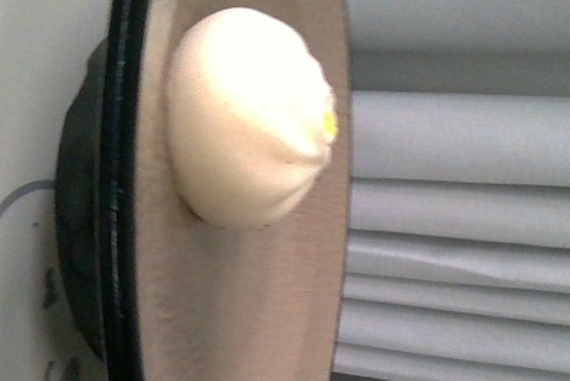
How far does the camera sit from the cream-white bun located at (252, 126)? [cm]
13.6cm
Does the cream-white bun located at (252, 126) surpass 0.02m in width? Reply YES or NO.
YES
